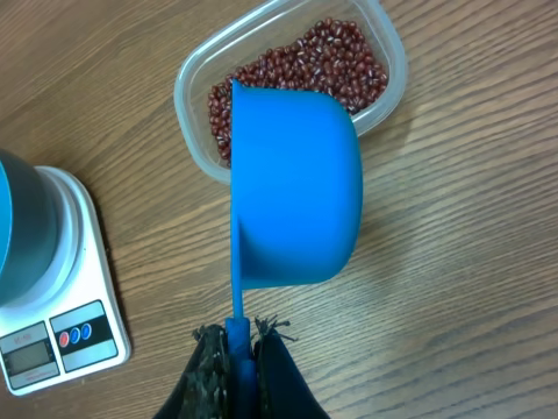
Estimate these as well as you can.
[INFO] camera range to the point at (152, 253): 36 cm
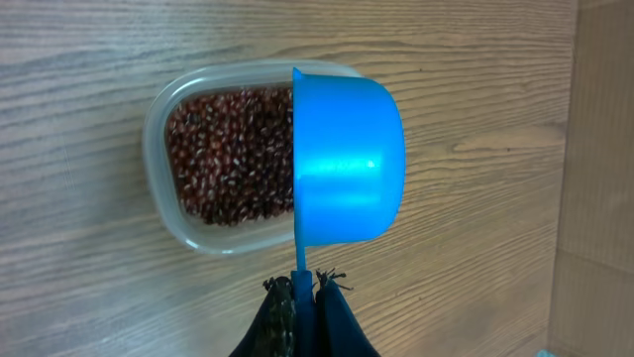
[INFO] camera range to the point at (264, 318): 7 cm
